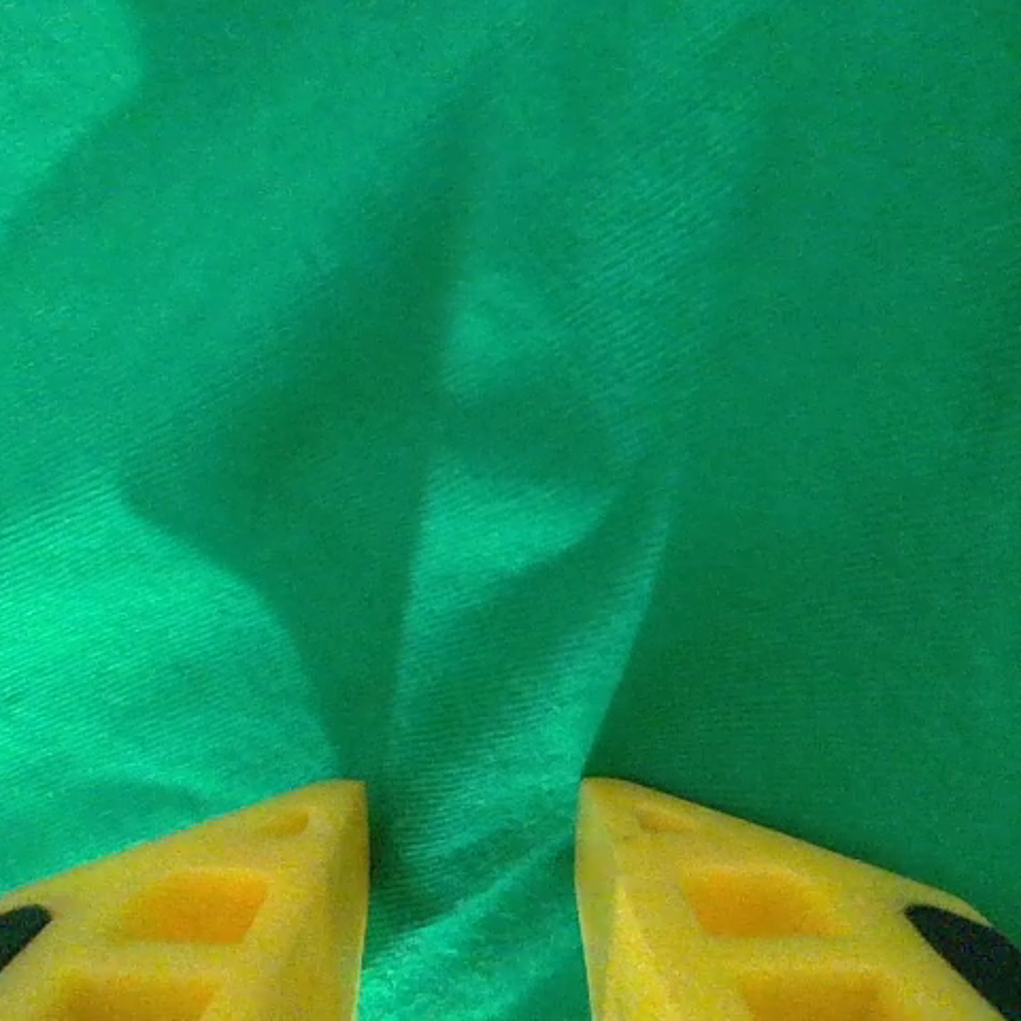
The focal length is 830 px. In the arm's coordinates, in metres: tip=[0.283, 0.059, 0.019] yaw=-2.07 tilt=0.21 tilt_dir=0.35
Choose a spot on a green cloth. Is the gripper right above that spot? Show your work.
Green cloth: pixel (464, 405)
Spot straight below the gripper: (473, 816)
Gap right in the picture: about -0.001 m
Gap up in the picture: about 0.047 m
Picture right, in the arm's axes = (cos(yaw), sin(yaw)) = (cos(-2.07), sin(-2.07)) = (-0.479, -0.878)
Picture up, in the arm's axes = (-sin(yaw), cos(yaw)) = (0.878, -0.479)
Move = gap right * picture right + gap up * picture up = -0.001 * (-0.479, -0.878) + 0.047 * (0.878, -0.479) = (0.042, -0.022) m
Goal = tip + move = (0.283, 0.059) + (0.042, -0.022) = (0.325, 0.037) m
Distance to move = sqrt(0.042^2 + (-0.022)^2) = 0.047 m
Lined up (within 0.02 m)? 0.047 >= 0.02, so no
